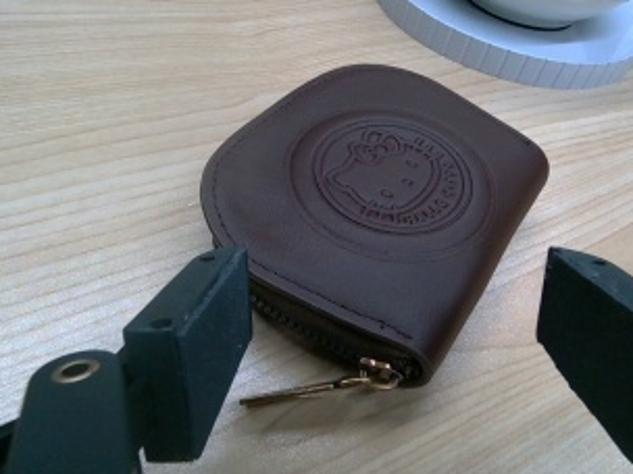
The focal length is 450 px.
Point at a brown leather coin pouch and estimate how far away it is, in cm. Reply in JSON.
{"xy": [375, 181], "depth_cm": 13.6}
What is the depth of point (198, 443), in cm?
7.2
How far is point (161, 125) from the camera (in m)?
0.17
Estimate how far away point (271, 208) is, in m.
0.12
